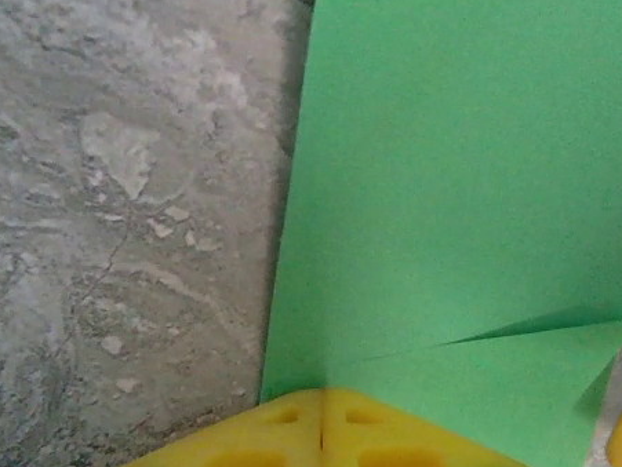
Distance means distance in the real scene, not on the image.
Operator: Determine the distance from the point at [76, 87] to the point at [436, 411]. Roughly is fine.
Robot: It comes to 3 inches.
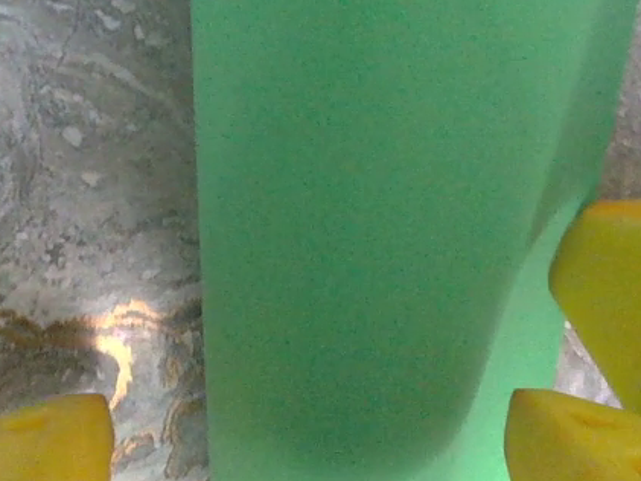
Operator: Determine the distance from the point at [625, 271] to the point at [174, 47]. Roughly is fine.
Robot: It comes to 3 inches.
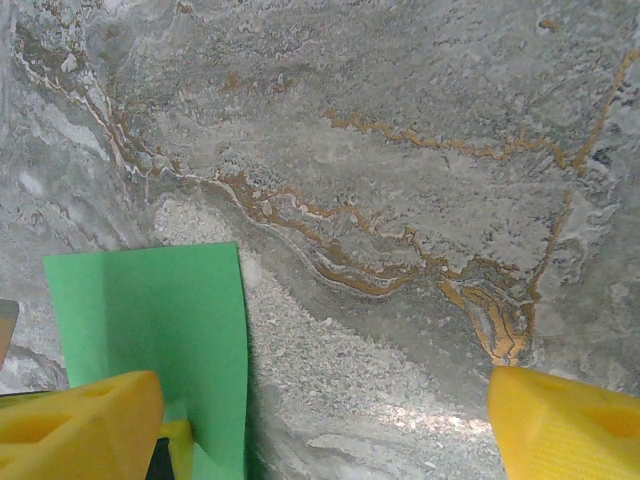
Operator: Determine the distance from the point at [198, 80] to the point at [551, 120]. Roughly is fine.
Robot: It comes to 5 inches.
